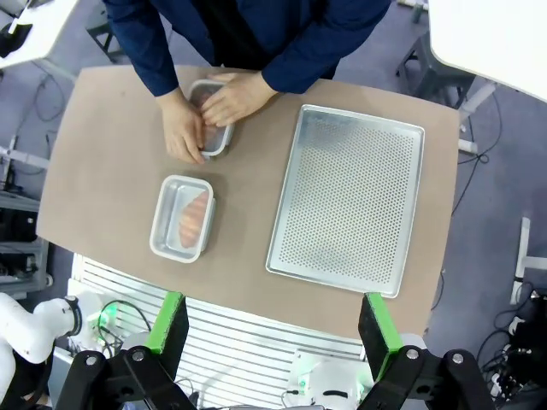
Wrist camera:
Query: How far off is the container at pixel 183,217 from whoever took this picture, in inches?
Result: 27 in
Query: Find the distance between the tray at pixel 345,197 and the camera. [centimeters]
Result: 69 cm
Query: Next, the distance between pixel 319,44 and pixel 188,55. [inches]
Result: 63 in
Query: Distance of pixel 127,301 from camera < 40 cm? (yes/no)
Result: no
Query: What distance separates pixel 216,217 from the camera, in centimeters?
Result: 73 cm
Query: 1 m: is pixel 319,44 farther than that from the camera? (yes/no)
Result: no
